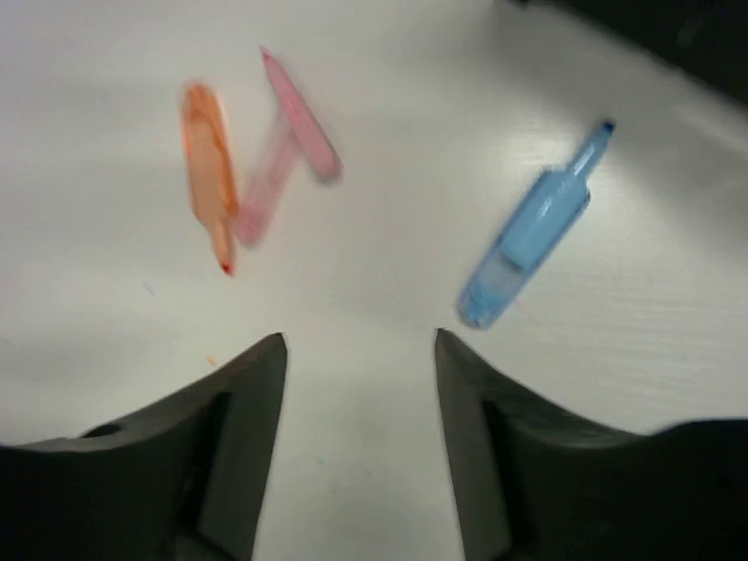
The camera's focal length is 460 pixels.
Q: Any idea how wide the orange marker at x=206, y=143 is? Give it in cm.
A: Close to 2.7 cm.
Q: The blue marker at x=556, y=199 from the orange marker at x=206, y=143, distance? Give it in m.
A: Roughly 0.200 m.
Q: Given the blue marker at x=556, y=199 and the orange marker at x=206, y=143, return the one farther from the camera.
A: The orange marker is the more distant one.
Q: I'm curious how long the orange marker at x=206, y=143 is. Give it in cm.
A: 11.5 cm.
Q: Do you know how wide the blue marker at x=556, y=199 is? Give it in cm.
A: The blue marker at x=556, y=199: about 2.5 cm.
